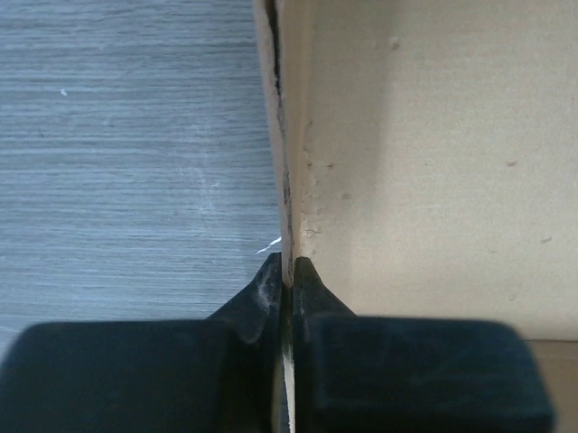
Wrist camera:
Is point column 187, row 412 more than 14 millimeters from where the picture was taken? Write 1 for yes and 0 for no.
1
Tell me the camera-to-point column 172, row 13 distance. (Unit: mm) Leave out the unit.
125
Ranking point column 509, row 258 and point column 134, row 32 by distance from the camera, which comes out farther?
point column 509, row 258
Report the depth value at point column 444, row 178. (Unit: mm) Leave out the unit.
150
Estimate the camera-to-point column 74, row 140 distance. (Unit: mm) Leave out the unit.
155
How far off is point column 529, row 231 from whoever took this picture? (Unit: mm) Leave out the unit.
161
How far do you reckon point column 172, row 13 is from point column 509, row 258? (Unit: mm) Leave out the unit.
181
